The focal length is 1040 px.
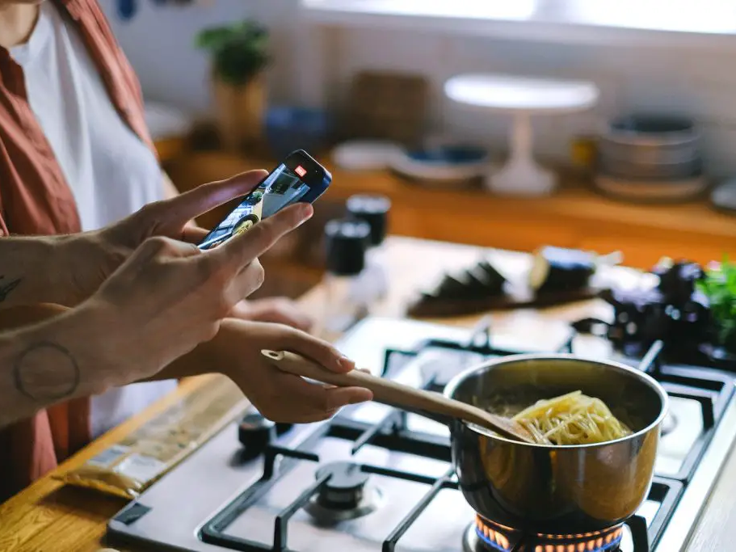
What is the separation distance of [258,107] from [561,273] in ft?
5.68

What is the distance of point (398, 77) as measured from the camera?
316 cm

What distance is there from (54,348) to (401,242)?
1.21m

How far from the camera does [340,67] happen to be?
3.26 metres

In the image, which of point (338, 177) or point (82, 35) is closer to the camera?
point (82, 35)

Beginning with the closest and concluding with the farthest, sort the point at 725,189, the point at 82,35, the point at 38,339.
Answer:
the point at 38,339 → the point at 82,35 → the point at 725,189

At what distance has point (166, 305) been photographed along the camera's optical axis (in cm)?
84

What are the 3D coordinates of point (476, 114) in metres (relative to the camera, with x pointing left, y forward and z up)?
(-0.32, 3.09, 0.48)

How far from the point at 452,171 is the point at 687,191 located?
2.03 ft

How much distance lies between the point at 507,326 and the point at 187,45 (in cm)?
219

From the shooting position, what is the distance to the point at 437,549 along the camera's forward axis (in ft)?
3.43

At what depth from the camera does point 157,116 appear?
128 inches

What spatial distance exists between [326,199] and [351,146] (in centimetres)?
21

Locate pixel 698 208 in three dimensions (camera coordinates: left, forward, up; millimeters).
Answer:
(-833, 2642, 169)

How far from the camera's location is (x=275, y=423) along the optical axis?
50.5 inches

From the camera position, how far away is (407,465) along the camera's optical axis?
1217 mm

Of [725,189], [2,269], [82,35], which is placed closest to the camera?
[2,269]

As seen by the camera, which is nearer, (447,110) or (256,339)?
(256,339)

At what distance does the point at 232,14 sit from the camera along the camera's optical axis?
3.35 m

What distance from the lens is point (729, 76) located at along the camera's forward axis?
9.04 feet

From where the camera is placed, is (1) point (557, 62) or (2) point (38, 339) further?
(1) point (557, 62)

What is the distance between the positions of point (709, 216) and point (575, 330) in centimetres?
117

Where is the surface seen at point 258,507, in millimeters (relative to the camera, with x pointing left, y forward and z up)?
(119, 1130, -251)
